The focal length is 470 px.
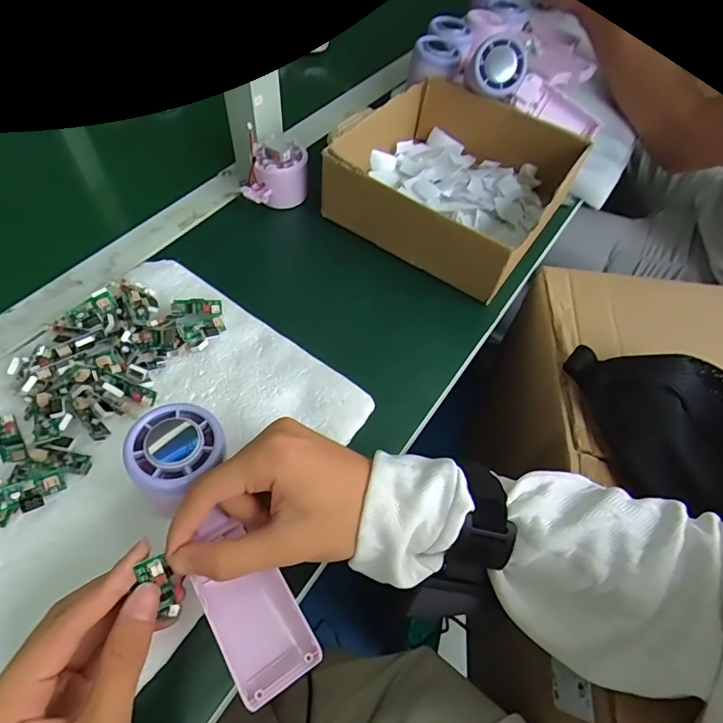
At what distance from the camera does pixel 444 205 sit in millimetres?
479

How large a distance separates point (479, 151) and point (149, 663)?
0.544 m

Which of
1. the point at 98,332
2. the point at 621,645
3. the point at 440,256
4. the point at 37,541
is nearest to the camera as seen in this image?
the point at 621,645

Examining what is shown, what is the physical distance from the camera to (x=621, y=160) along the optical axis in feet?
1.842

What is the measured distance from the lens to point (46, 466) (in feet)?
1.020

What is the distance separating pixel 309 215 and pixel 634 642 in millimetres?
435

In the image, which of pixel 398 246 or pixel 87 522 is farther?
pixel 398 246

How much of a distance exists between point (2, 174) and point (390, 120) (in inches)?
27.20

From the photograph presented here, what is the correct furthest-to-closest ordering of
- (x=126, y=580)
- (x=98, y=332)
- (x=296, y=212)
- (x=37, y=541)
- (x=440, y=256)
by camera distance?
(x=296, y=212) > (x=440, y=256) > (x=98, y=332) > (x=37, y=541) > (x=126, y=580)

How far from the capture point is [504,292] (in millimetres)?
441

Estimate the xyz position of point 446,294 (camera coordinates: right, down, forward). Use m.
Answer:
(0.081, -0.064, 0.450)

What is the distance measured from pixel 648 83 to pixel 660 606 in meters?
0.695

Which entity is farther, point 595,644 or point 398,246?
point 398,246

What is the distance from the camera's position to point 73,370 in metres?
0.333

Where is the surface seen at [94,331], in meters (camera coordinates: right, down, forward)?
(-0.209, -0.024, 0.368)

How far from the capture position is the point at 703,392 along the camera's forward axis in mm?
365

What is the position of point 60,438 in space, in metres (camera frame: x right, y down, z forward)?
(-0.200, 0.051, 0.314)

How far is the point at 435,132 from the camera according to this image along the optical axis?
0.545 meters

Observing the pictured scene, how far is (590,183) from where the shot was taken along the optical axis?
536 millimetres

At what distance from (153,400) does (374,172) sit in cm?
33.4

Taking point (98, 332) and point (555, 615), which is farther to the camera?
point (98, 332)

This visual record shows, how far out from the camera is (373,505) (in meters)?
0.258

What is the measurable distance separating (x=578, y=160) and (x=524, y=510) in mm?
359
